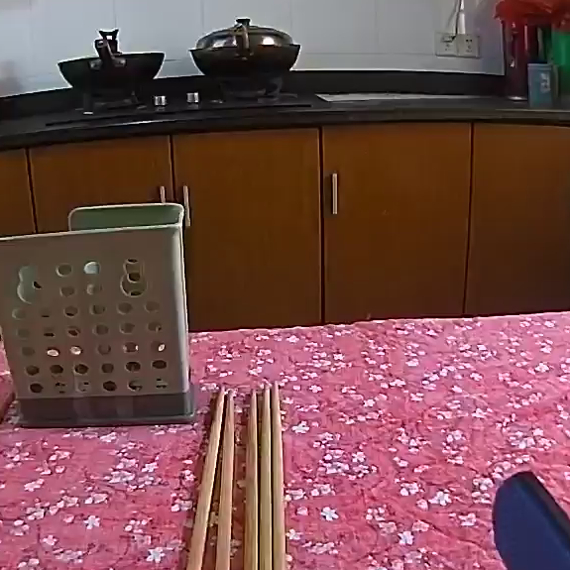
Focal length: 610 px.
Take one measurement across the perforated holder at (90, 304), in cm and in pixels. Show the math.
Physical span ≈ 15.3 cm
Edge pixels: (79, 208), (94, 425)
Span in pixels = √((94 − 79)² + (425 − 208)²) = 218 px
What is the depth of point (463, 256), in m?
1.61
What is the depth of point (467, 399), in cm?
42.9
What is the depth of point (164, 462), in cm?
37.3
